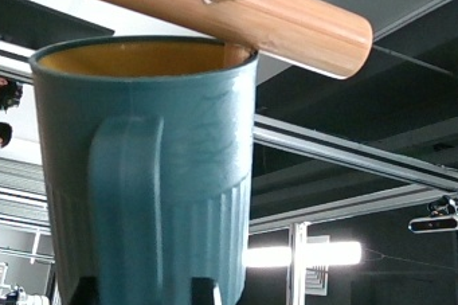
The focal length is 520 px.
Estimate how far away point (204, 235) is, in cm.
14.9
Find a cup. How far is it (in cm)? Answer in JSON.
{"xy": [151, 169], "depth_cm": 12.5}
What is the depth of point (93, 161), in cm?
12.6
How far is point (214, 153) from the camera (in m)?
0.142
